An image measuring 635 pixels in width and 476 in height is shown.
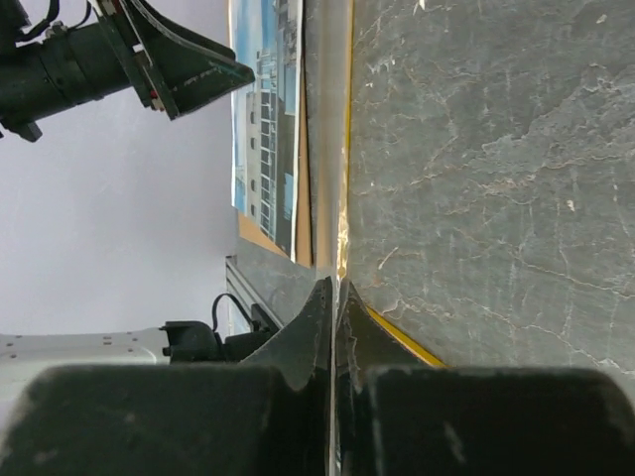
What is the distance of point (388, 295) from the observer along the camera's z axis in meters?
0.328

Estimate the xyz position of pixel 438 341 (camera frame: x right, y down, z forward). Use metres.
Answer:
(0.079, 0.068, 0.277)

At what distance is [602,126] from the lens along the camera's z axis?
167 millimetres

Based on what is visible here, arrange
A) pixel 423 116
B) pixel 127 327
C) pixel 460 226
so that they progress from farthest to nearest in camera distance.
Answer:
pixel 127 327 → pixel 423 116 → pixel 460 226

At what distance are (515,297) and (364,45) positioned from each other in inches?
8.68

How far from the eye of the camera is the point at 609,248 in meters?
0.169

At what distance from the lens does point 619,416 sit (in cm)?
3.0

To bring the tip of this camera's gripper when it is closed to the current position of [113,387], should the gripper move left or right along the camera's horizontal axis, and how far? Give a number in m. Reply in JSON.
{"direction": "left", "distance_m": 0.022}

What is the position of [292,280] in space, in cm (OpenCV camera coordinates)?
(-3.0, 5.1, 52.3)

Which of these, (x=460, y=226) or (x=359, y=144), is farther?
(x=359, y=144)

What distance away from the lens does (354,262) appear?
37.3cm

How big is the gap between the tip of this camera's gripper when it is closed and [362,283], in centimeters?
21.8

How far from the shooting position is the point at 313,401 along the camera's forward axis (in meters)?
0.046

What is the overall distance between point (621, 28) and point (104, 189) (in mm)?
775

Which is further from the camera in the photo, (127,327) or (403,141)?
(127,327)

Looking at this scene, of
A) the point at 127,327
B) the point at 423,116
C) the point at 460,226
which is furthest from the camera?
the point at 127,327

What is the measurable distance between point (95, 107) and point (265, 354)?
772mm

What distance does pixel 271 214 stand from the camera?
1.847ft

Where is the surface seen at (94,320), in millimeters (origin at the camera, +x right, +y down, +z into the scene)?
(-411, 153, 810)

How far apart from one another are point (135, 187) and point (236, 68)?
0.473 meters

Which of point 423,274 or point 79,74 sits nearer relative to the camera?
point 423,274

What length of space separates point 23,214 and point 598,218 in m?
0.816

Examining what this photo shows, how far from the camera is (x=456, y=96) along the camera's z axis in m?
0.241

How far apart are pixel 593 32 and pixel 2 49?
0.409m

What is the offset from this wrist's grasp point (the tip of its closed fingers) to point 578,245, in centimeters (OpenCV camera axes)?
(10.9, -1.4, 3.2)

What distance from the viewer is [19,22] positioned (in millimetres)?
351

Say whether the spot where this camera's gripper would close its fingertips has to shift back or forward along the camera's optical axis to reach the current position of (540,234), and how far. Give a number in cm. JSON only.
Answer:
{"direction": "forward", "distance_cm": 5.0}
